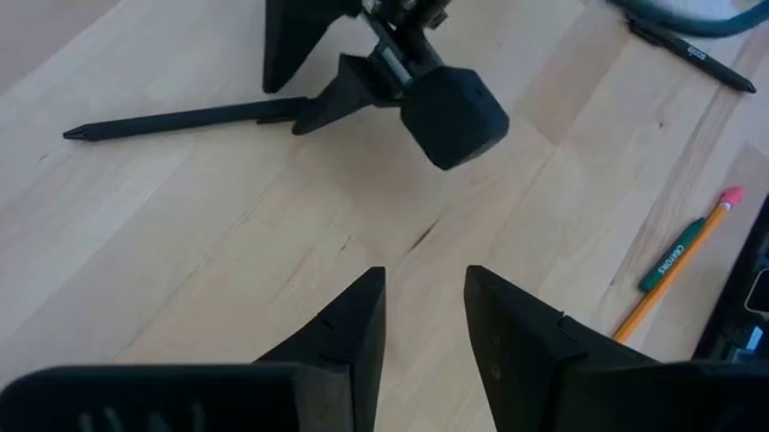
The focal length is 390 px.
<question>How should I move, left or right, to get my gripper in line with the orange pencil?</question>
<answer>Right, as far as I can tell.</answer>
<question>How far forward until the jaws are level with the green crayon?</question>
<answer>About 0.187 m, forward only.</answer>
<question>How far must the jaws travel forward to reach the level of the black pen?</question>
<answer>I'd say 0.268 m.</answer>
